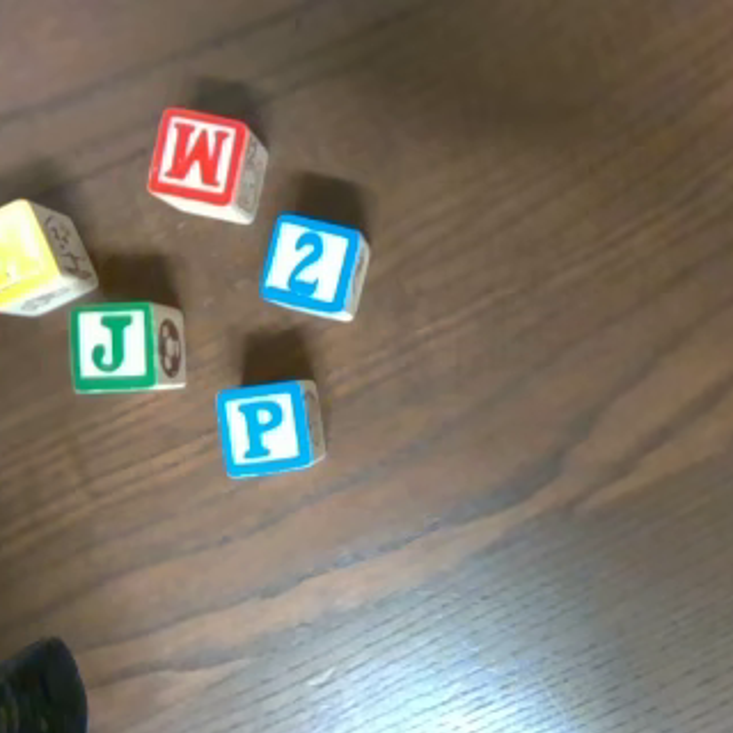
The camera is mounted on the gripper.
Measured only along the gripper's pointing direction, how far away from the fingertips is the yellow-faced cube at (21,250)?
182 millimetres
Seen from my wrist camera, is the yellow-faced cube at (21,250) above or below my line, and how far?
up by 15 millimetres
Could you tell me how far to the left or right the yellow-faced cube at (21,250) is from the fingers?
left by 144 millimetres
